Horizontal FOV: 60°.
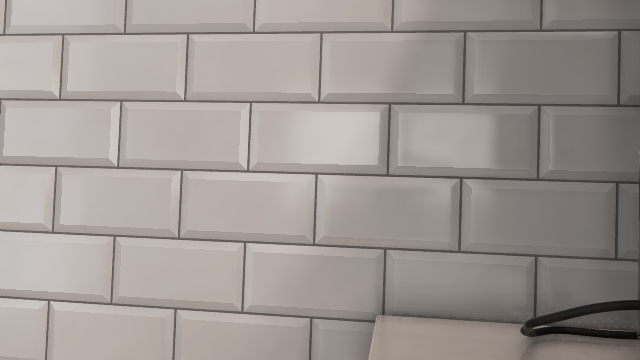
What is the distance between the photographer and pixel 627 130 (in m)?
0.550

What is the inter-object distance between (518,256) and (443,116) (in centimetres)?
16.3

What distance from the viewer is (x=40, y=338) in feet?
2.066

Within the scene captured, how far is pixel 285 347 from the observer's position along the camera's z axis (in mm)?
589

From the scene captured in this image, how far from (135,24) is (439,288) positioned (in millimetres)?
448

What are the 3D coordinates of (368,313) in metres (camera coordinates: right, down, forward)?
(0.051, 0.141, 0.579)

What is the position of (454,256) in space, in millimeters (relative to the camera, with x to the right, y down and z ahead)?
(140, 80, 571)

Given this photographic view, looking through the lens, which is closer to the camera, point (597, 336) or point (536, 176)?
point (597, 336)

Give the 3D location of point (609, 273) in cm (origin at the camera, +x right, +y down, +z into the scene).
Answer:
(28.9, 9.3, 54.7)

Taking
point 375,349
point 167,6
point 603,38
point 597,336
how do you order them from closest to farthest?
point 375,349 < point 597,336 < point 603,38 < point 167,6

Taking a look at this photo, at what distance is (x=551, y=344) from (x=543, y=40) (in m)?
0.301

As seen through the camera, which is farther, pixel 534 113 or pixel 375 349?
pixel 534 113

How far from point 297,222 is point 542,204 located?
0.833 feet

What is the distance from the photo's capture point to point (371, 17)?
1.940 feet

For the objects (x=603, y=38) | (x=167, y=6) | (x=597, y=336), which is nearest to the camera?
(x=597, y=336)

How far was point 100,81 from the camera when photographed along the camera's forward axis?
0.632 meters

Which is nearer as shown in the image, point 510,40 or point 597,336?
point 597,336

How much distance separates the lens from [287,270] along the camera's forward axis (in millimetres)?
592

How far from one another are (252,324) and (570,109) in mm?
402

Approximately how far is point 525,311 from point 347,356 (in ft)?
0.618

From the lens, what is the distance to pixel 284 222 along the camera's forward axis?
595 mm

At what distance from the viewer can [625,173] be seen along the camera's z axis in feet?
1.802

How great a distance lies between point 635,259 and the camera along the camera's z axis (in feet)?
1.795
